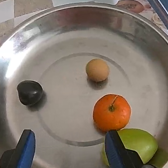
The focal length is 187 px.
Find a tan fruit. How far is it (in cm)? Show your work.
Location: (97, 70)
Edges: (94, 59), (101, 81)
Span in pixels = √((101 − 94)² + (81 − 59)²) = 23 px
True span ≈ 2.6 cm
Depth = focal length × true span ÷ span in pixels = 187 × 2.6 ÷ 23 = 21.1 cm
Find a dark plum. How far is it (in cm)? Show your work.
Location: (30, 92)
Edges: (18, 96), (43, 90)
Span in pixels = √((43 − 18)² + (96 − 90)²) = 26 px
True span ≈ 2.9 cm
Depth = focal length × true span ÷ span in pixels = 187 × 2.9 ÷ 26 = 20.9 cm
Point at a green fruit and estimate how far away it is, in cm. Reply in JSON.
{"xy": [142, 145], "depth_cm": 14.6}
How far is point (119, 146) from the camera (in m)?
0.10
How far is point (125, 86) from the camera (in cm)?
20.8
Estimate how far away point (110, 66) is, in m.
0.22
